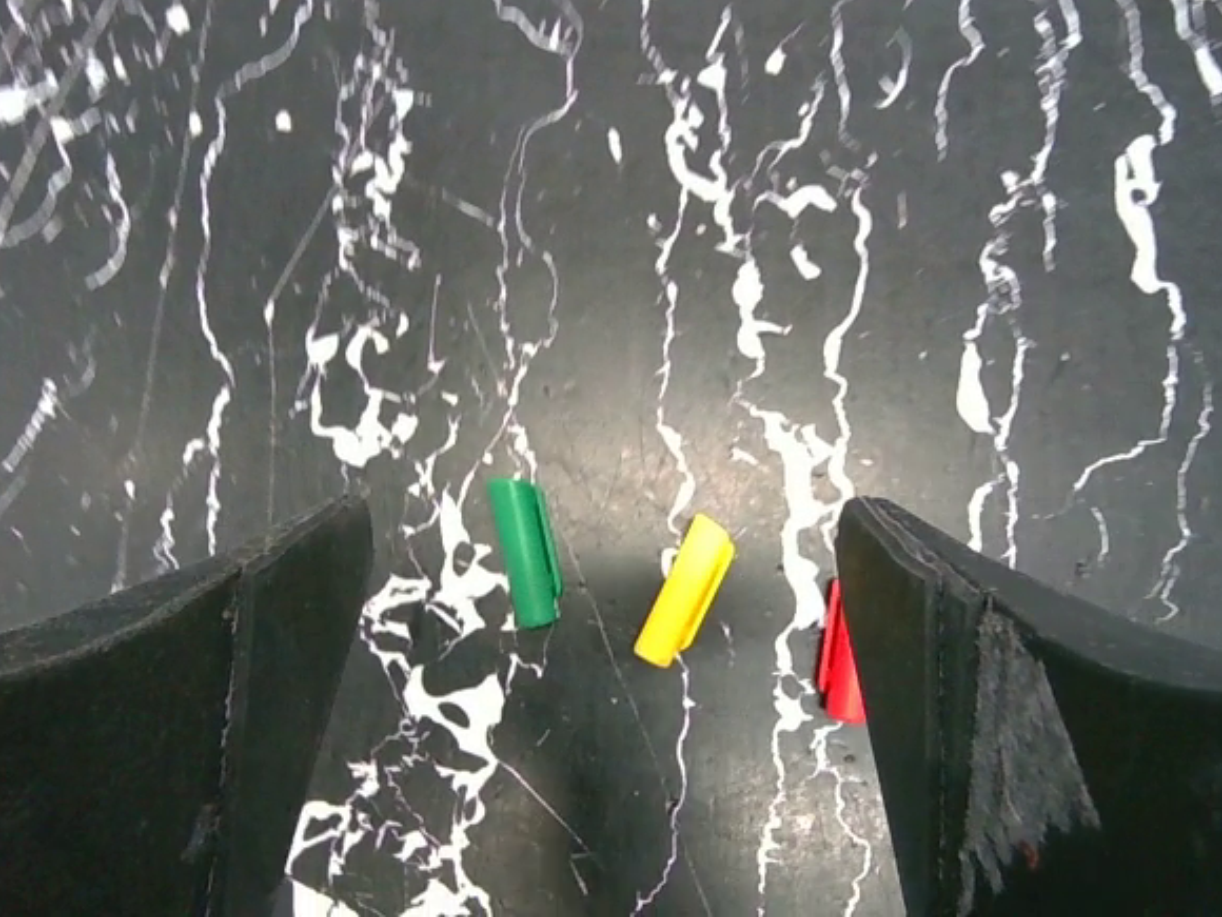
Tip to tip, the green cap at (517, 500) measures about 0.041 m.
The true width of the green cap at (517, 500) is 0.014 m.
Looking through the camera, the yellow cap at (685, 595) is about 0.226 m away.
